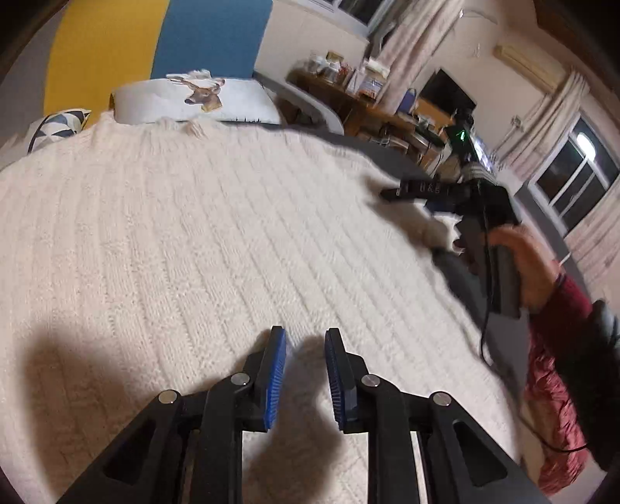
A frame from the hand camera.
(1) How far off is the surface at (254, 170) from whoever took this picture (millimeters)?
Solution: About 192 mm.
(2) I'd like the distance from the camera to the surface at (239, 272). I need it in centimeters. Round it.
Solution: Its depth is about 13 cm.
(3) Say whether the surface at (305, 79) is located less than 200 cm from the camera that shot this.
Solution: yes
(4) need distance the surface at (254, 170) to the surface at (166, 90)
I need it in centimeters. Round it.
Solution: That's roughly 52 cm.
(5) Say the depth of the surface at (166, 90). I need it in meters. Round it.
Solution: It's 0.40 m away.
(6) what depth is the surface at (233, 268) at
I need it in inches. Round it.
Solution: It's 5 in away.
